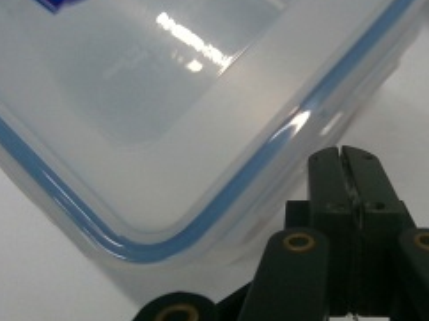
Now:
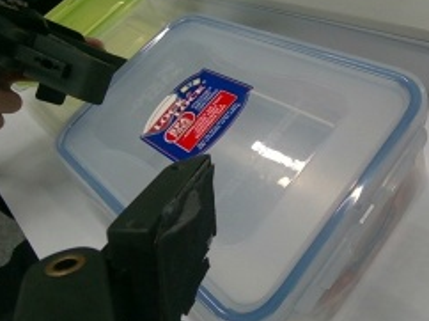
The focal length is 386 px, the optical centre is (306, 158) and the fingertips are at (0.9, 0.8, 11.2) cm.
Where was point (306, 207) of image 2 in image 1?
[237, 116]
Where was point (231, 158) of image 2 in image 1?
[129, 17]
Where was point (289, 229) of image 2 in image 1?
[213, 140]
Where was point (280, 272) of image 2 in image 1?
[202, 194]
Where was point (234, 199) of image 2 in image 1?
[138, 76]
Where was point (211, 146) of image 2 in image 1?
out of view
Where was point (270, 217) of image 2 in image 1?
[185, 118]
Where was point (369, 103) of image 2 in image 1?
out of view
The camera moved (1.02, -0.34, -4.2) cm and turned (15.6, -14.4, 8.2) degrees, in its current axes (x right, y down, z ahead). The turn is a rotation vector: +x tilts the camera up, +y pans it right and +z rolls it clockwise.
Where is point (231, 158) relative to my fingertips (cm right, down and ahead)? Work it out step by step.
Same point in image 1: (129, 17)
Lens distortion: small
Corrected for the turn = (129, 17) rotated by (-15.6, 14.4, -8.2) degrees = (233, 151)
Shift in y = 151 - 158 = -7 px, too small to triangulate
Estimated depth ≈ 16.7 cm
Right of the camera = (x - centre x) * depth / focal length = (231 - 306) * 16.7 / 386 = -3.2 cm
Down from the camera = (y - centre y) * depth / focal length = (158 - 158) * 16.7 / 386 = 0.0 cm
Offset = (right, down, depth) - fingertips = (-3.2, 0.0, 16.7) - (0.9, 0.8, 11.2) = (-4.1, -0.8, 5.5) cm
Between the fingers? no
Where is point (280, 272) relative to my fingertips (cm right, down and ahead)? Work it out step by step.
Same point in image 1: (202, 194)
Lens distortion: small
Corrected for the turn = (202, 194) rotated by (-15.6, 14.4, -8.2) degrees = (312, 311)
Shift in y = 311 - 272 = 39 px
Pixels from centre = 311 - 158 = 153 px
Depth = (focal length * move down - pixels from centre * move ahead) / shift = (386 * (-0.34) - 153 * (-4.2)) / 39 = (-131.24 - (-642.6)) / 39 = 511.36 / 39 = 13.1 cm
Right of the camera = (x - centre x) * depth / focal length = (280 - 306) * 13.1 / 386 = -0.9 cm
Down from the camera = (y - centre y) * depth / focal length = (272 - 158) * 13.1 / 386 = 3.9 cm
Offset = (right, down, depth) - fingertips = (-0.9, 3.9, 13.1) - (0.9, 0.8, 11.2) = (-1.8, 3.1, 1.9) cm
Between the fingers? no
